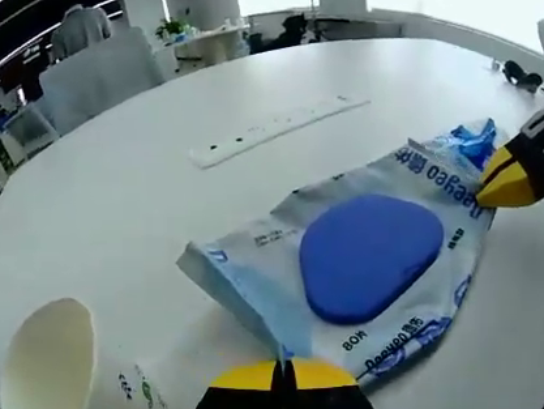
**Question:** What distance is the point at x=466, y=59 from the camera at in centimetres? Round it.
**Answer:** ~86 centimeters

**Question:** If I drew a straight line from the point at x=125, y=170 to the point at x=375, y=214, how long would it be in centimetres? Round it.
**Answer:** ~32 centimeters

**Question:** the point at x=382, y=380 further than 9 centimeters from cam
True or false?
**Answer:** True

